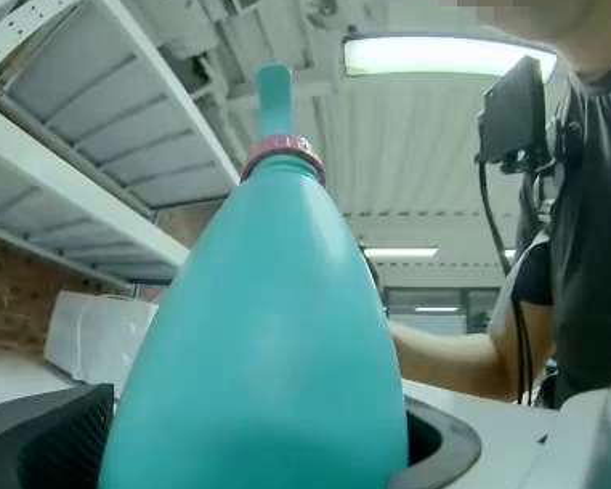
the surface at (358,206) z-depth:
3.029 m
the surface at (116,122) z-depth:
0.627 m
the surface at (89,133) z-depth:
0.642 m
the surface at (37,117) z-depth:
0.499 m
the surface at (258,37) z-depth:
1.274 m
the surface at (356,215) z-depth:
3.215 m
